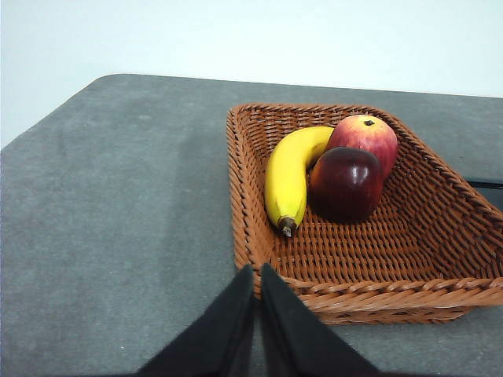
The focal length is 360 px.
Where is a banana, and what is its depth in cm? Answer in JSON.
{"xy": [288, 176], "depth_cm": 31.2}
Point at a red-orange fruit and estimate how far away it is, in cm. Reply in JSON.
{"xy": [365, 137], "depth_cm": 33.9}
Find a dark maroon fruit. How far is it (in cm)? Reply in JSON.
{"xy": [346, 182], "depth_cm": 29.8}
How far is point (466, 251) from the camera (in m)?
0.27
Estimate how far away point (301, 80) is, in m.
0.72
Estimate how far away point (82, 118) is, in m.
0.51
